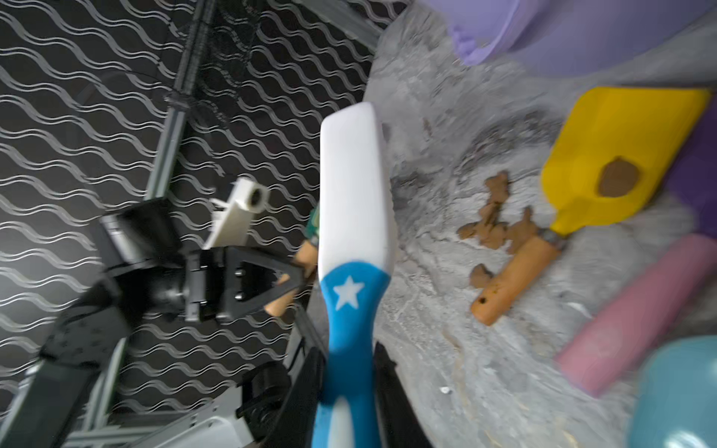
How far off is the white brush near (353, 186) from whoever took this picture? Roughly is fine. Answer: 0.11 m
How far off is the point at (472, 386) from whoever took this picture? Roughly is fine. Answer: 0.24 m
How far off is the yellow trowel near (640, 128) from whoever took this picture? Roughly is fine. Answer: 0.17 m
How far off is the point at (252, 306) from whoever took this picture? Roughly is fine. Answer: 0.24 m
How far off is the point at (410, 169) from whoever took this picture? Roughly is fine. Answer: 0.40 m
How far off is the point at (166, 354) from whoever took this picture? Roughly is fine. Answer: 0.59 m
